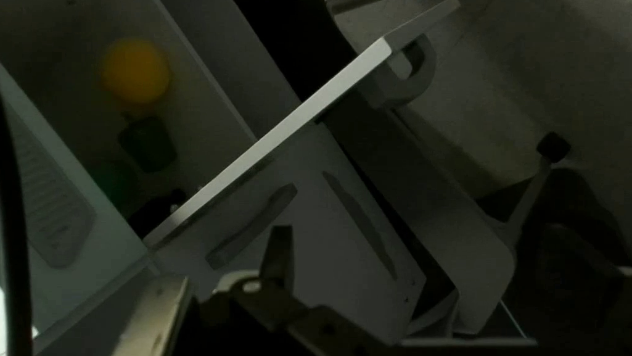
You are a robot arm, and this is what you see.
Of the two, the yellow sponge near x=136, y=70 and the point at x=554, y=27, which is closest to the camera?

The yellow sponge near x=136, y=70 is closer.

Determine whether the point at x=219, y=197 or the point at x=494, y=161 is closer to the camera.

Looks like the point at x=219, y=197.

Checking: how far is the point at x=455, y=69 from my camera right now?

Close to 96.2 cm.

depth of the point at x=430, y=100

101.6 cm, roughly.

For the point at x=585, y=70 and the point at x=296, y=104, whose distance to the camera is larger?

The point at x=585, y=70 is deeper.

